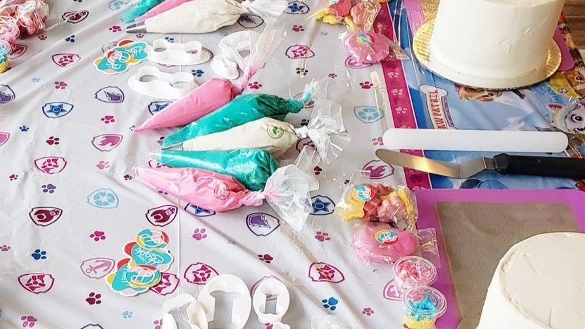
Question: Find the distance between the offset spatula at pixel (494, 164) and the camera.
a: 48 centimetres b: 243 centimetres c: 83 centimetres d: 142 centimetres
Answer: d

Question: How far do you reckon the white rolling pin with handle at pixel (476, 141) is from the offset spatula at pixel (494, 164)?
a: 8 centimetres b: 4 centimetres
Answer: b

Question: From where this photo was taken, how far away is the white rolling pin with handle at pixel (476, 141)?
a: 145 centimetres b: 91 centimetres
Answer: a

Question: How far from the camera would you say the pink-edged silicone baking mat at pixel (490, 237) is?
a: 65 centimetres b: 15 centimetres c: 31 centimetres d: 137 centimetres
Answer: d

Question: What's the camera's distance to pixel (437, 130)?
a: 299 centimetres b: 145 centimetres c: 71 centimetres
Answer: b

